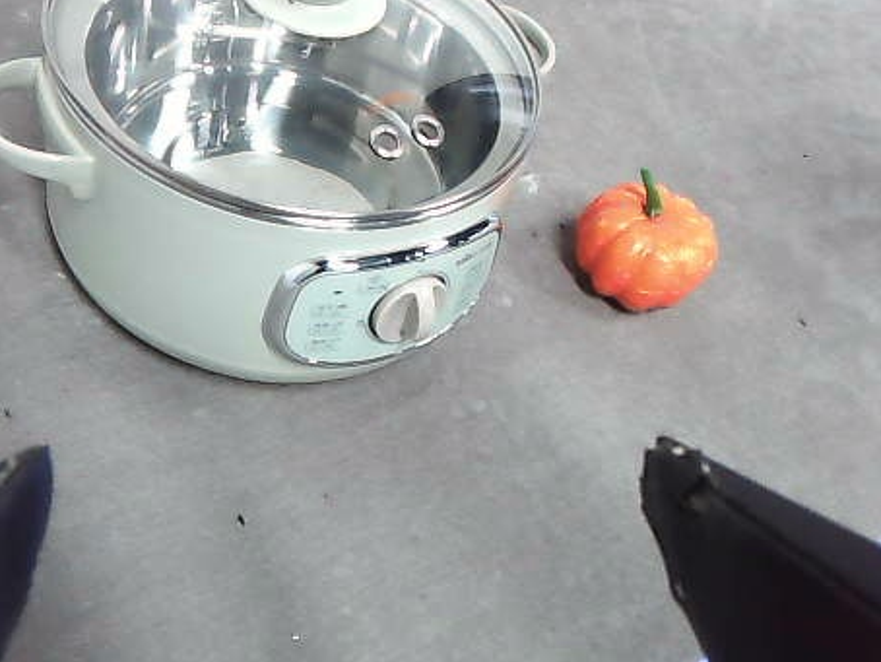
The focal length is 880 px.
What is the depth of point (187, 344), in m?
0.43
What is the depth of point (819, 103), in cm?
75.4
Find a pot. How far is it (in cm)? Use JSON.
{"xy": [288, 107], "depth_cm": 53.2}
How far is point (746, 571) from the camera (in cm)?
10.5
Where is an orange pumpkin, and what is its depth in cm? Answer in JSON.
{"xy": [645, 243], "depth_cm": 52.0}
